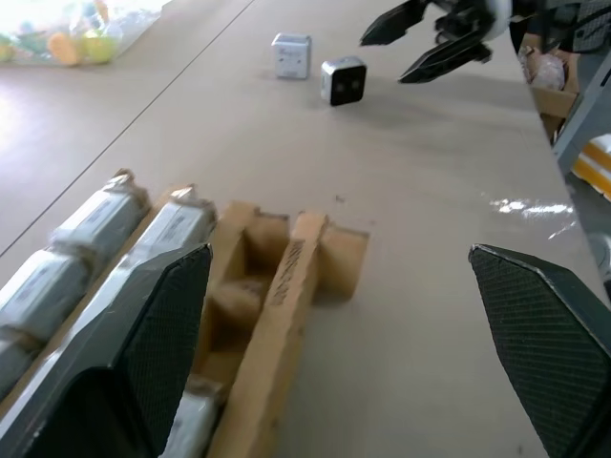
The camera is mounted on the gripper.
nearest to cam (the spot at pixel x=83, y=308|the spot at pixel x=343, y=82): the spot at pixel x=83, y=308
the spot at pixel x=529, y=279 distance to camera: 7.7 cm
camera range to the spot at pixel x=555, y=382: 6.8 cm
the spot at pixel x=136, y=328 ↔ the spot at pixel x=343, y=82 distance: 33.9 cm
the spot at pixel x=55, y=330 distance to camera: 17.2 cm
